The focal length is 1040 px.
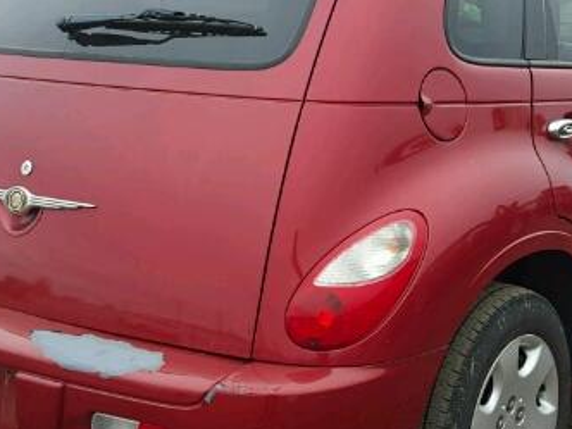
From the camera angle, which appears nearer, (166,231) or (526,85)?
(166,231)

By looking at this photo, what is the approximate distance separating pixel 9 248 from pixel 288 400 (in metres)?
0.74

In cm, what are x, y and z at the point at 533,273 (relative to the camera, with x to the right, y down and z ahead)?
(64, 15, 267)

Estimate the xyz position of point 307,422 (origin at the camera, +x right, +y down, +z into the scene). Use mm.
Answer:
(42, 407, 2026)

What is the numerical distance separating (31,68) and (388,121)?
0.90 meters

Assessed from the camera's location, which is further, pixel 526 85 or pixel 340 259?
pixel 526 85

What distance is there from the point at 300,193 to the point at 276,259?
5.5 inches

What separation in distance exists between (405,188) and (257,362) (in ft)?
1.56

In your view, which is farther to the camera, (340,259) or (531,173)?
(531,173)

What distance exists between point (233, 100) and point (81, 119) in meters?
0.37

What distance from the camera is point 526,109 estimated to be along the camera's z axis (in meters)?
2.52

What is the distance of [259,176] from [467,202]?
469 mm

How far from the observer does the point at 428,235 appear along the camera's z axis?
2.14 metres

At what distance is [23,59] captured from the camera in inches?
100

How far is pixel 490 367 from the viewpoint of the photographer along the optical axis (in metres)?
2.37

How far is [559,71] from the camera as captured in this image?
2.69 metres

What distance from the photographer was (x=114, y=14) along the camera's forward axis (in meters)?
2.50

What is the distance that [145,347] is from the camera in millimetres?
2136

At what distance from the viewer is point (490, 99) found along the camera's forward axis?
2.42 metres

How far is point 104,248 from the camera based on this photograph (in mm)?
2206

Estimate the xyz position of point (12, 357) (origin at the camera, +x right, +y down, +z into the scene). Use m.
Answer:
(-0.57, 0.30, 2.21)
